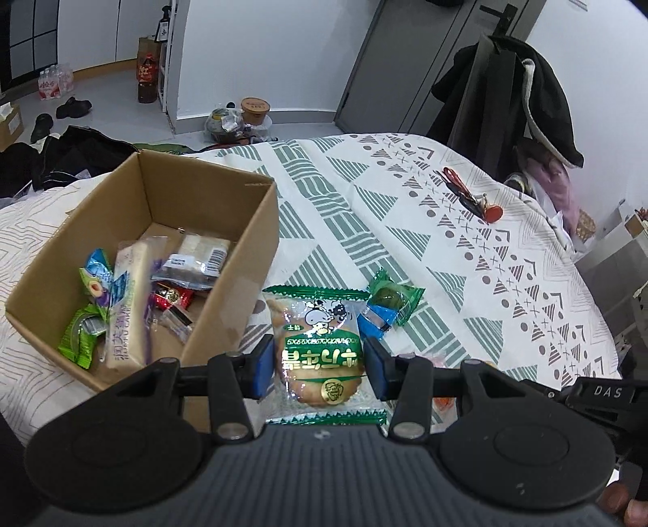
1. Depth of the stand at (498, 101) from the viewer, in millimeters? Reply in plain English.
The z-distance from the camera to the stand at (498, 101) is 542 mm.
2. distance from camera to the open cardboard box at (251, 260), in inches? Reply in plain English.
Seen from the camera, the open cardboard box at (251, 260) lies at a depth of 8.6 in.
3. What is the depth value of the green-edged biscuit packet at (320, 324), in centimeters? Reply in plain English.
The camera sees the green-edged biscuit packet at (320, 324) at a depth of 14.3 cm.
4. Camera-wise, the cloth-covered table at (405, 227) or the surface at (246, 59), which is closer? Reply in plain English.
Comparing the cloth-covered table at (405, 227) and the surface at (246, 59), the smaller distance from the camera belongs to the cloth-covered table at (405, 227).
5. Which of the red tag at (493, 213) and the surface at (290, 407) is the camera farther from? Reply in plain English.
Comparing the surface at (290, 407) and the red tag at (493, 213), the more distant object is the red tag at (493, 213).
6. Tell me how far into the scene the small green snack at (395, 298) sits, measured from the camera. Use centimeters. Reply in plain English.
In this image, the depth of the small green snack at (395, 298) is roughly 30.4 cm.
